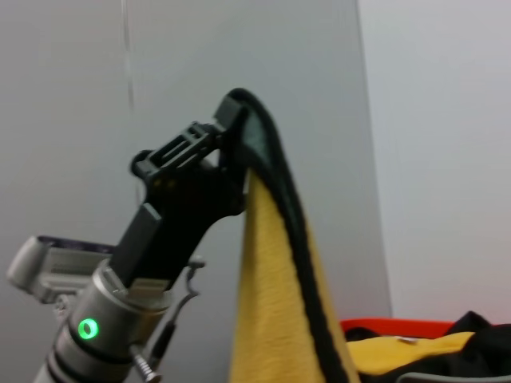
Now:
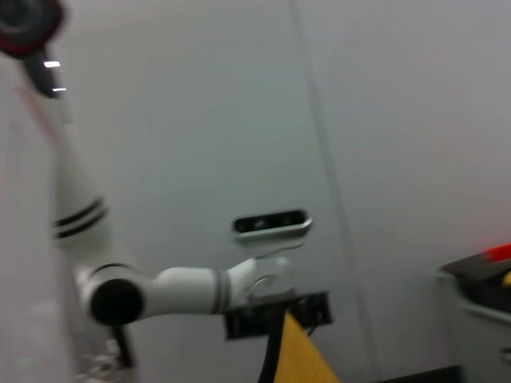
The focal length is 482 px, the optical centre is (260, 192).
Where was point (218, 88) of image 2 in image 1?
out of view
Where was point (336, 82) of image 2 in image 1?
[141, 122]
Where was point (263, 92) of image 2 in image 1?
[45, 112]
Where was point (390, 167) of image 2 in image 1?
hidden
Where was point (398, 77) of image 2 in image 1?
hidden
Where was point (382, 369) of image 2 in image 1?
out of view
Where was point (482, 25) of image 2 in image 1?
[302, 101]
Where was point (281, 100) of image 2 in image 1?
[67, 128]
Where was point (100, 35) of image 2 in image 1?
out of view
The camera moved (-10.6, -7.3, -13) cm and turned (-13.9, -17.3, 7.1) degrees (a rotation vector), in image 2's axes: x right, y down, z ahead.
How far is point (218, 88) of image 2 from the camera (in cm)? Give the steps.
Match in image 1: out of view, so can't triangulate
Depth by eye ≈ 76.0 cm
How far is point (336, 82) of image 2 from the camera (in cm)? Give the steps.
Match in image 1: (141, 122)
Lens distortion: small
With the camera's turn undone = (141, 122) rotated by (13.9, 17.3, -7.1) degrees = (271, 7)
Disparity in y = 7 − 82 = -75 px
Pixels from centre = 7 − 192 = -185 px
Depth = (focal length × move down − pixels from centre × move ahead) ÷ disparity = (482 × (-7.3) − (-185) × (-13)) ÷ (-75) = (-3518.6 − 2405) ÷ (-75) = -5923.6 ÷ (-75) = 79.0 cm
